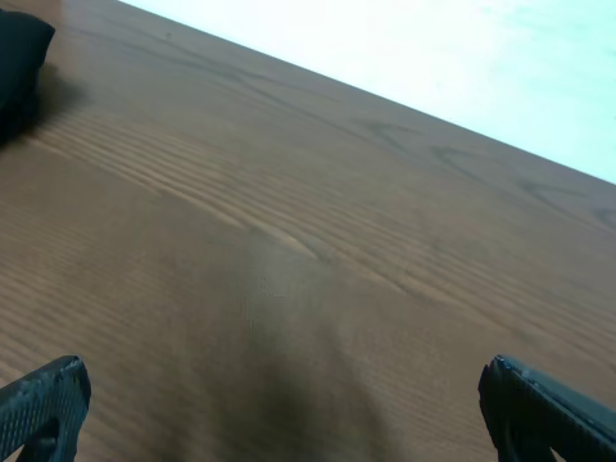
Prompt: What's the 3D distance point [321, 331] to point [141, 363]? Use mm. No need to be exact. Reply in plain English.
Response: Point [141, 363] lies at a distance from point [321, 331] of about 115 mm.

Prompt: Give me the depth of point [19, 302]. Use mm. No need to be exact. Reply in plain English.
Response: Relative to the camera, point [19, 302] sits at a depth of 238 mm.

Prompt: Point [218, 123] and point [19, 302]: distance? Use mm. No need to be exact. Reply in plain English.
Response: In the real scene, point [218, 123] and point [19, 302] are separated by 263 mm, point to point.

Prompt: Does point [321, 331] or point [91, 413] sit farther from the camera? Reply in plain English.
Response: Checking point [321, 331] against point [91, 413], the farther from the camera turns out to be point [321, 331].

